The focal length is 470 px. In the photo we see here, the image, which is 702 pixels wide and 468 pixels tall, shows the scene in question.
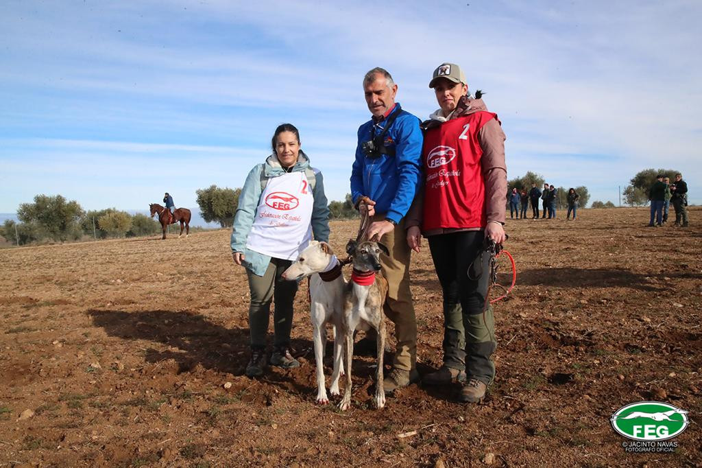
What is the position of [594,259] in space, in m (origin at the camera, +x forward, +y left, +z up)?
(11.09, -5.80, -0.61)

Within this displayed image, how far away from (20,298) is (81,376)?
5.76 m

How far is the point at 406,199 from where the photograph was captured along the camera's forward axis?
4.17 m

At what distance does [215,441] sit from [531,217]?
32732 mm

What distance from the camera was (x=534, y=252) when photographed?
42.6 ft

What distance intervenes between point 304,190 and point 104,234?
48.6 meters

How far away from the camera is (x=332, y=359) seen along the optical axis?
5562mm

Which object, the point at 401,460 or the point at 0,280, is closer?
the point at 401,460

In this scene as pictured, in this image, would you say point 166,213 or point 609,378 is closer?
point 609,378

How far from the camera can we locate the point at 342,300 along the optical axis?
437cm

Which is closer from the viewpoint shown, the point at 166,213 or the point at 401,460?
the point at 401,460

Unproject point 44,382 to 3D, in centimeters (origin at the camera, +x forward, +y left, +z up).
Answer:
(495, 326, -158)

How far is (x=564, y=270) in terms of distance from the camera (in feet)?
32.4

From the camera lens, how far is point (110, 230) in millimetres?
48031

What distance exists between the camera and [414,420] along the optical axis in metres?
3.81

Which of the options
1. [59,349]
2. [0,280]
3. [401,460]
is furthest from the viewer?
[0,280]

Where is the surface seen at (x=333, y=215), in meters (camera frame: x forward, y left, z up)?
(56.28, 2.11, 2.20)

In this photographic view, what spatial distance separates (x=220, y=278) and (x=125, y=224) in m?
44.4

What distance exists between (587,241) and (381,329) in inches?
506

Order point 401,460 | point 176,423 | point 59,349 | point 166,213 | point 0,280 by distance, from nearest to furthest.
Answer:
point 401,460
point 176,423
point 59,349
point 0,280
point 166,213

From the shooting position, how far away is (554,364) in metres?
4.84

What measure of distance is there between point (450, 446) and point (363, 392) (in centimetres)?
122

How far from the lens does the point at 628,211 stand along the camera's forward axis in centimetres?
3206
